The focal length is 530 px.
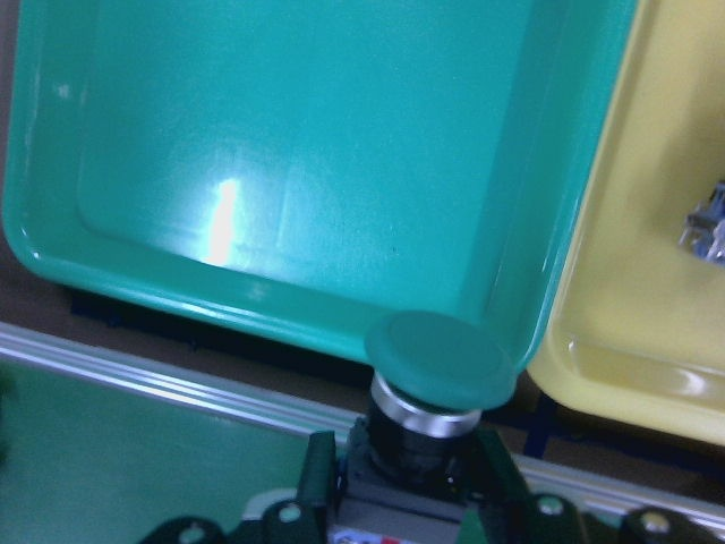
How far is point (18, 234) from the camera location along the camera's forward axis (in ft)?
0.800

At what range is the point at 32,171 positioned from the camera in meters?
0.243

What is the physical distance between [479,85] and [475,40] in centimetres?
1.9

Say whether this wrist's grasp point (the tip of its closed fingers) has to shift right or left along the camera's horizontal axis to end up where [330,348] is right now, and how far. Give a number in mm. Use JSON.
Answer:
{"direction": "left", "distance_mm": 27}

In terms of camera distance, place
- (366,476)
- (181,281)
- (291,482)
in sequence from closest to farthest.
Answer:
(366,476) → (291,482) → (181,281)

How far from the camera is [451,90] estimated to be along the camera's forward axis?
0.766 ft

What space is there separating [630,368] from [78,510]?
24.5cm

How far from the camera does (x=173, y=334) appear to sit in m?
0.270

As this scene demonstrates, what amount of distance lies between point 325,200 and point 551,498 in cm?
16.9

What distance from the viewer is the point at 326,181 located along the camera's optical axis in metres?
0.246

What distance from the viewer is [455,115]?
23.5cm

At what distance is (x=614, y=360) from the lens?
0.242 m

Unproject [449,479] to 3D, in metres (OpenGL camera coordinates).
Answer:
(0.022, -0.053, -0.135)

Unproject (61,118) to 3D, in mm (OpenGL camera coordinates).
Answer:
(-142, 72, -246)

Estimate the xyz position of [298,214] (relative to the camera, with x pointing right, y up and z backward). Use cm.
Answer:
(-3.2, 2.7, -25.0)

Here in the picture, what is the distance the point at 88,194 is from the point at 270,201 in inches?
3.61

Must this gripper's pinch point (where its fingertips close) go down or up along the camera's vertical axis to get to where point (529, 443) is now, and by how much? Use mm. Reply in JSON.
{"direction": "down", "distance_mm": 28}

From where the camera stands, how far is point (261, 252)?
0.256m

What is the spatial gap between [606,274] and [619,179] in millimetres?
44

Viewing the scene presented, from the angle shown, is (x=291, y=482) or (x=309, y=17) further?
(x=309, y=17)

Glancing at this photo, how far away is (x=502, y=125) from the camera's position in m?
0.234

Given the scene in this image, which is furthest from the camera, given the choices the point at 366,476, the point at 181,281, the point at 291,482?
the point at 181,281

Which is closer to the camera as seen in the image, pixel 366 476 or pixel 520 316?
pixel 366 476

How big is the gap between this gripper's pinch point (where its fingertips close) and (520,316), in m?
0.093

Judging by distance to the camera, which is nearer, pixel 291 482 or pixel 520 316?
pixel 291 482

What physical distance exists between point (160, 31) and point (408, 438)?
217 millimetres

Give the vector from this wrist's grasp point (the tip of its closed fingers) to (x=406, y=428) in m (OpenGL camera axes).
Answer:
(-0.002, 0.020, 0.032)
